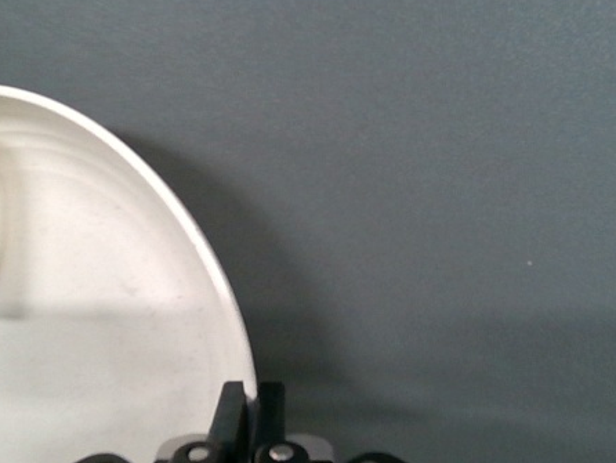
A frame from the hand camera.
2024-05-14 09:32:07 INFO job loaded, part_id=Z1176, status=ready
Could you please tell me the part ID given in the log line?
The part ID in the log line is Z1176.
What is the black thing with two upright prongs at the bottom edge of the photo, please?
It appears to be the robot's or hand-held tool's gripper.
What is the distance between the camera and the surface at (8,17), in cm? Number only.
19.1
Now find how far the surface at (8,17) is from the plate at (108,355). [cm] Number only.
13.2
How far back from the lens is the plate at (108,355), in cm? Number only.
19.7
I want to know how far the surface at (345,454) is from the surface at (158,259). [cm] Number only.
9.9
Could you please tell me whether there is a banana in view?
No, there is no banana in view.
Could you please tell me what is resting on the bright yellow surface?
The surface is actually dark grey rather than yellow, and a pale round dish is on it.
